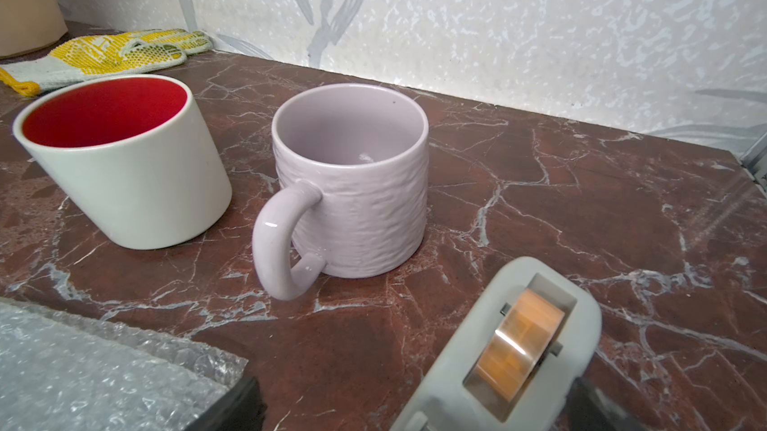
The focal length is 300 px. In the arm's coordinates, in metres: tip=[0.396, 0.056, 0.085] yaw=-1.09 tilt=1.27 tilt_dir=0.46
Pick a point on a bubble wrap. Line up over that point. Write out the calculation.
Bubble wrap: at (89, 403)
Spot straight below the gripper: (407, 422)
Error right in the image: about -0.157 m
Error up in the image: about 0.013 m
Image right, in the arm's axes = (cos(yaw), sin(yaw)) = (cos(-1.09), sin(-1.09)) = (0.462, -0.887)
Image up, in the arm's axes = (-sin(yaw), cos(yaw)) = (0.887, 0.462)
Move = error right * image right + error up * image up = -0.157 * (0.462, -0.887) + 0.013 * (0.887, 0.462) = (-0.061, 0.145) m
Goal = tip + move = (0.396, 0.056) + (-0.061, 0.145) = (0.335, 0.201) m
Length of the move = sqrt((-0.061)^2 + 0.145^2) = 0.157 m
Lined up before moving (within 0.02 m)? 0.157 >= 0.02, so no
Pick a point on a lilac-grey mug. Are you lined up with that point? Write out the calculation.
Lilac-grey mug: at (347, 206)
Spot straight below the gripper: (407, 422)
Error right in the image: about -0.036 m
Error up in the image: about 0.087 m
Image right, in the arm's axes = (cos(yaw), sin(yaw)) = (cos(-1.09), sin(-1.09)) = (0.462, -0.887)
Image up, in the arm's axes = (-sin(yaw), cos(yaw)) = (0.887, 0.462)
Move = error right * image right + error up * image up = -0.036 * (0.462, -0.887) + 0.087 * (0.887, 0.462) = (0.061, 0.072) m
Goal = tip + move = (0.396, 0.056) + (0.061, 0.072) = (0.457, 0.128) m
Length of the move = sqrt(0.061^2 + 0.072^2) = 0.094 m
Lined up (within 0.02 m)? 0.094 >= 0.02, so no
